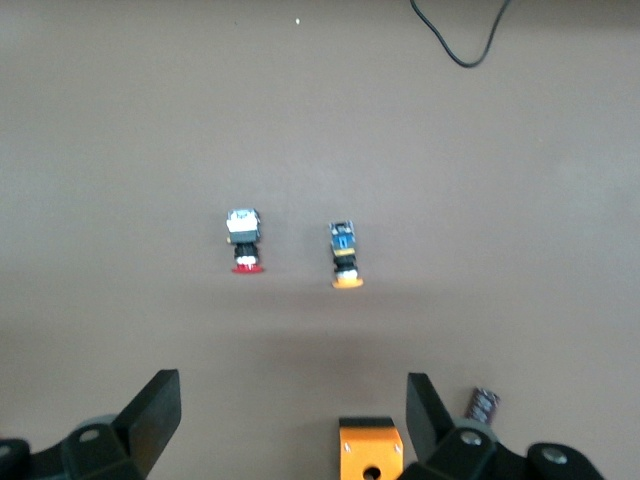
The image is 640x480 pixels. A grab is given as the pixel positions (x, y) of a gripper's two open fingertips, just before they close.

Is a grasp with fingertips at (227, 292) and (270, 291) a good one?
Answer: No

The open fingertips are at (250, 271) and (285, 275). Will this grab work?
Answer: No

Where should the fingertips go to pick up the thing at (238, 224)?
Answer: [[225, 242], [268, 241]]

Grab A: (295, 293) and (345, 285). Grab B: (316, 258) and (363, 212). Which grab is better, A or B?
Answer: B

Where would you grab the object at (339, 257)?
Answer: [[324, 256], [362, 251]]

